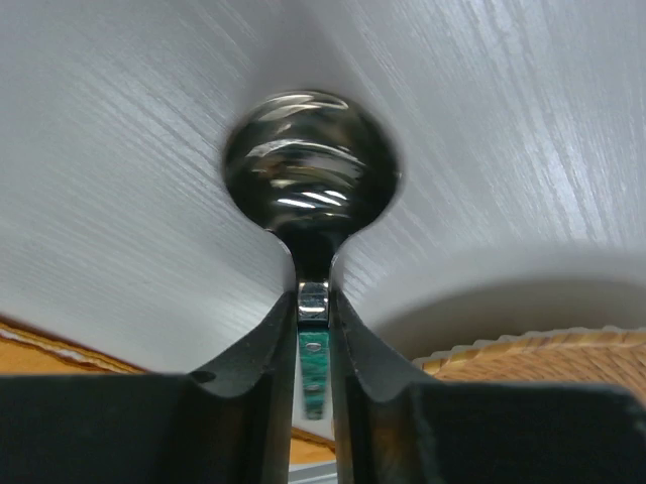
1. At what distance from the camera does the surface at <127, 229> appear?
A. 0.233 m B. 0.119 m C. 0.031 m D. 0.060 m
B
2. Range to the surface at <145, 159>?
A. 0.100 m B. 0.154 m C. 0.365 m D. 0.237 m
A
3. How far away from the viewer does the surface at <606, 281> sit?
A. 0.247 m B. 0.085 m C. 0.145 m D. 0.419 m
C
